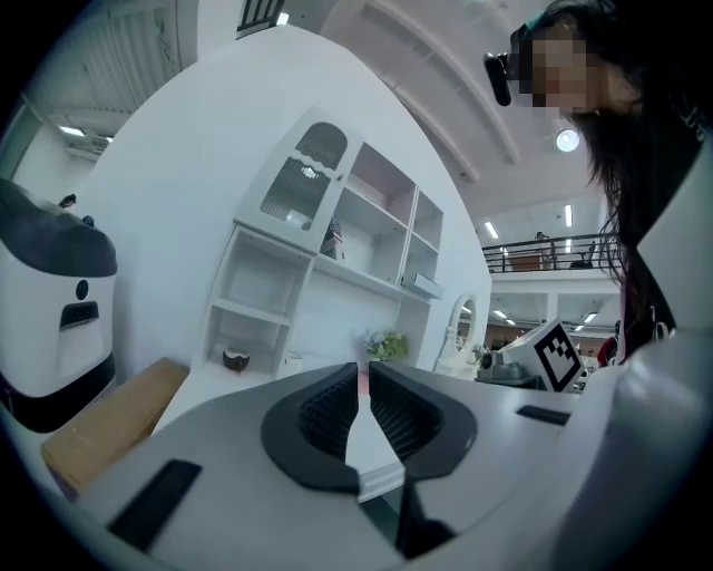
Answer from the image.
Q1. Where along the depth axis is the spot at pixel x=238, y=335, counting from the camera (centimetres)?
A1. Close to 65.6 cm.

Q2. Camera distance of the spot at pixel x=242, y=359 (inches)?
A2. I'd estimate 20.4 in.

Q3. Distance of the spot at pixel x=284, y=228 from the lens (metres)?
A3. 0.529 m.

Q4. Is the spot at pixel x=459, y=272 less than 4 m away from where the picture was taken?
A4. Yes.

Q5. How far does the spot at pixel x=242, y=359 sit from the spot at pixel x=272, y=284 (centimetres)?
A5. Estimated: 35.2 cm.

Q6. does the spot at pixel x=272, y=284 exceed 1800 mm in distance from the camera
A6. No.

